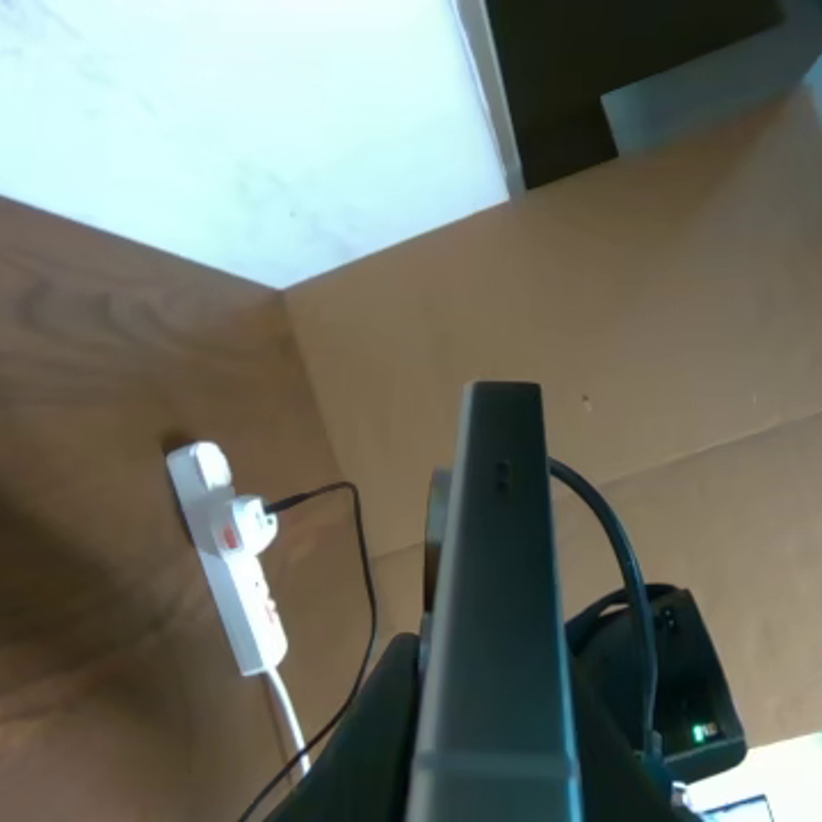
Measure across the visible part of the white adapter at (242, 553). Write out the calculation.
Real span ~ 20.5 cm
Edge pixels: (201, 443), (282, 659)
Span in the image = sqrt((282 - 201)**2 + (659 - 443)**2) = 231 px
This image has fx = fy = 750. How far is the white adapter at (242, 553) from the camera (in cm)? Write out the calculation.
Distance = focal length * real span / span in the image = 750 * 20.5 / 231 = 66.6 cm
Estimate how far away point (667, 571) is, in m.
1.000
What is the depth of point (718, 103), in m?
0.972
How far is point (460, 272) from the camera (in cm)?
103.1
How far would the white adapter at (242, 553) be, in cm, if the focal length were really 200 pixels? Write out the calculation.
Distance = focal length * real span / span in the image = 200 * 20.5 / 231 = 17.7 cm
